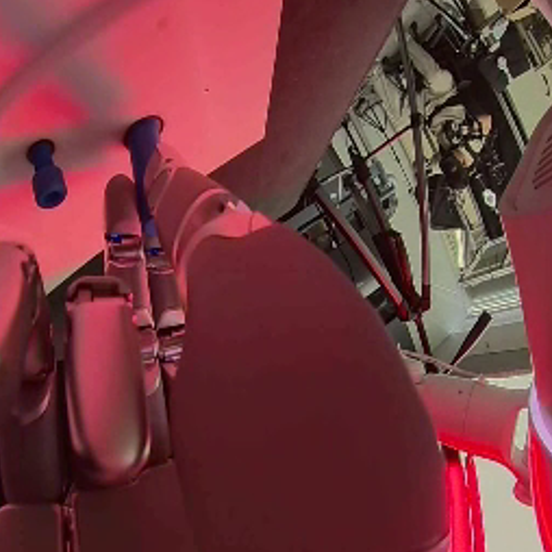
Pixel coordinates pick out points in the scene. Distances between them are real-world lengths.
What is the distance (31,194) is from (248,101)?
136 mm

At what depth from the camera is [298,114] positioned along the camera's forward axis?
0.834ft

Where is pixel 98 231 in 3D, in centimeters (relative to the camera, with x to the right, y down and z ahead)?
(-12.5, -2.6, 18.2)

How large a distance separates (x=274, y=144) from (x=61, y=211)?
0.670 feet

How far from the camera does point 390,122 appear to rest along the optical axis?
8.723ft

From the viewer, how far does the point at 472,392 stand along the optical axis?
1.242 ft

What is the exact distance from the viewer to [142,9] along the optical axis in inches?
2.97

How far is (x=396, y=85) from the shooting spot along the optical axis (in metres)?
2.384

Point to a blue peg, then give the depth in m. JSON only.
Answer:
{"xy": [142, 153], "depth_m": 0.118}

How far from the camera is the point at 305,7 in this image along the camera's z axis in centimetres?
13.4

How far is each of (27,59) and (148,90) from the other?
55 millimetres

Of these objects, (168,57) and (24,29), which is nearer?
(24,29)

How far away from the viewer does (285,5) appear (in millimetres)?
125

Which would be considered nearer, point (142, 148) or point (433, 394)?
point (142, 148)

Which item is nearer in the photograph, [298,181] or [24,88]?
[24,88]

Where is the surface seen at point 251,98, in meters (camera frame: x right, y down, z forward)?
(-0.014, -0.092, 0.176)

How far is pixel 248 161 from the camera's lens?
277 mm

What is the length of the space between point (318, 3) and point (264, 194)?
0.284 metres
